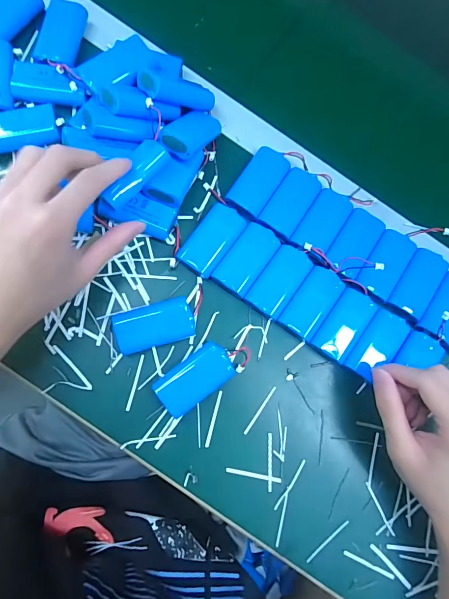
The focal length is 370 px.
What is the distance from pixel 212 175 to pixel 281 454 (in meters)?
0.273

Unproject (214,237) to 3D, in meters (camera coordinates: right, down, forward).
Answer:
(-0.009, -0.058, 0.350)

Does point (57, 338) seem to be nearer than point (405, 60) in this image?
Yes

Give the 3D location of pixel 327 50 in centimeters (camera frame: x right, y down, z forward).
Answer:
(20.9, -50.3, 75.3)

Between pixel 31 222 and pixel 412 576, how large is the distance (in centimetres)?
42.9

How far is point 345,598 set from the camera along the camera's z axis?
32.5 centimetres

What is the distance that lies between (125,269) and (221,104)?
7.61 inches

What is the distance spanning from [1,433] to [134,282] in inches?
11.57

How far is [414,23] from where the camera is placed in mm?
628

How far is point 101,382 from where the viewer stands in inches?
13.10

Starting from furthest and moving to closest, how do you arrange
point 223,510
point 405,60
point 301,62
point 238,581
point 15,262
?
1. point 301,62
2. point 405,60
3. point 238,581
4. point 223,510
5. point 15,262

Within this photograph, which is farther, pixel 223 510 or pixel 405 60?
pixel 405 60

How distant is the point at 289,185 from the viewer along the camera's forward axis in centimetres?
36.3

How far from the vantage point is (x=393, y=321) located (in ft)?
1.148

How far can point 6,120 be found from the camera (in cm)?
33.8

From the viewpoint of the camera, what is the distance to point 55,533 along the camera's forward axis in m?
0.378

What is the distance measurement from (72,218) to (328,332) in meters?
0.240

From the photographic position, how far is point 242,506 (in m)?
0.330

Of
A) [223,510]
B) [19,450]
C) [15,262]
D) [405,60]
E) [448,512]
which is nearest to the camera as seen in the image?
[15,262]

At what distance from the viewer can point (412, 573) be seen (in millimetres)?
334

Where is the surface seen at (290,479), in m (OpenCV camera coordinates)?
(0.060, 0.162, 0.336)

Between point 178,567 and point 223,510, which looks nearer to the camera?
point 223,510

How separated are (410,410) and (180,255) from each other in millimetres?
245
